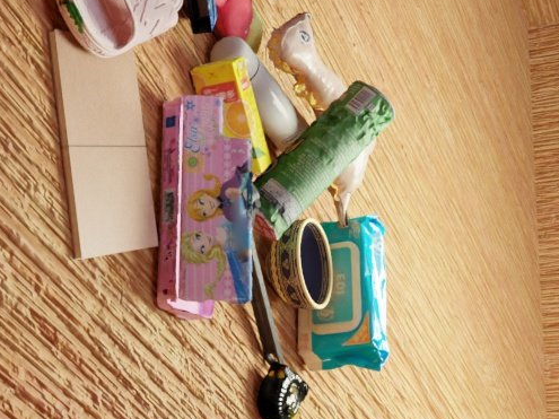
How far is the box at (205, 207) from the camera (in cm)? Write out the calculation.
Edge pixels: (211, 95), (203, 319)
Actual span across the view ~ 23.5 cm
Span in the image = sqrt((211 - 203)**2 + (319 - 95)**2) = 224 px
Focal length ~ 1040 px
Depth = focal length * actual span / span in the image = 1040 * 23.5 / 224 = 109.1 cm
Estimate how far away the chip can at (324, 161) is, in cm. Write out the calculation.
Edge pixels: (385, 97), (256, 226)
Actual span across the view ~ 22.2 cm
Span in the image = sqrt((385 - 256)**2 + (226 - 97)**2) = 182 px
Depth = focal length * actual span / span in the image = 1040 * 22.2 / 182 = 126.9 cm
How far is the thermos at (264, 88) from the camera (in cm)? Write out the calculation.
Edge pixels: (221, 38), (294, 142)
Actual span across the view ~ 16.1 cm
Span in the image = sqrt((294 - 221)**2 + (142 - 38)**2) = 127 px
Depth = focal length * actual span / span in the image = 1040 * 16.1 / 127 = 131.8 cm
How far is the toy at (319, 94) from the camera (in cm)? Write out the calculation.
Edge pixels: (285, 21), (356, 191)
Actual span across the view ~ 23.7 cm
Span in the image = sqrt((356 - 285)**2 + (191 - 21)**2) = 184 px
Depth = focal length * actual span / span in the image = 1040 * 23.7 / 184 = 134.0 cm
